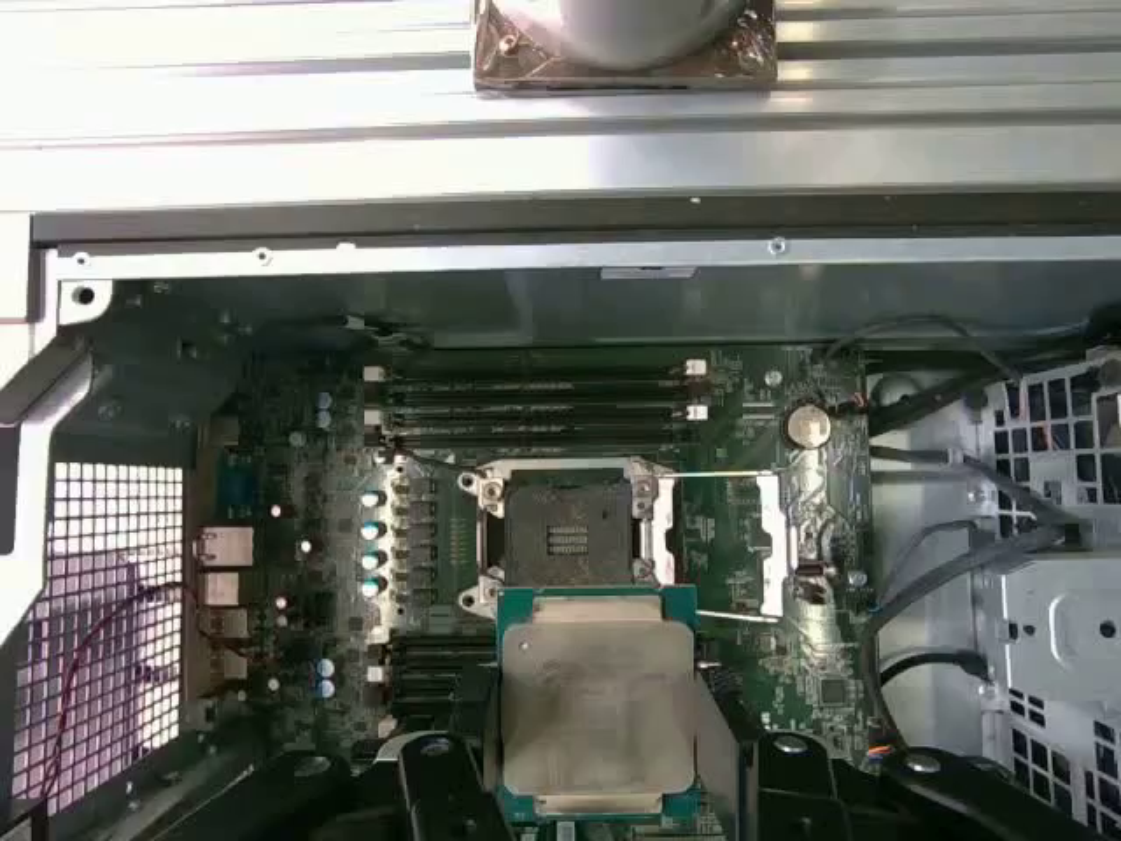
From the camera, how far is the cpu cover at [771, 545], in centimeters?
32.4
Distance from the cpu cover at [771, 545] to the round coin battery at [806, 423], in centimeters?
5.9
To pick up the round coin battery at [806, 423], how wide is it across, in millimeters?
22
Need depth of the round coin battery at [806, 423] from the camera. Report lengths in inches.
12.7
